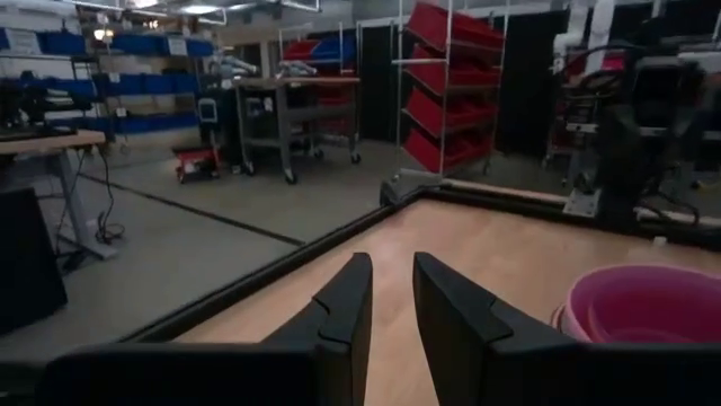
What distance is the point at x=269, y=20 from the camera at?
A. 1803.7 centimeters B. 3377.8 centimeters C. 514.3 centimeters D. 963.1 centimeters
C
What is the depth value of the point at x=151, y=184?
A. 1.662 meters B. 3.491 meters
B
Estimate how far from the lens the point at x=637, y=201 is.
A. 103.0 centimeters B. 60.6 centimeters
B
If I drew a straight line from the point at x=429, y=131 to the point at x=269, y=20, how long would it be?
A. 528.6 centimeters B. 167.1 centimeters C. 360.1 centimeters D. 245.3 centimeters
C
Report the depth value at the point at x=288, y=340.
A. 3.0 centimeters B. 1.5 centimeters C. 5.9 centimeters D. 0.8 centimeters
C
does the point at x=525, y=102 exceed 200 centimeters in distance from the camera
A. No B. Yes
B
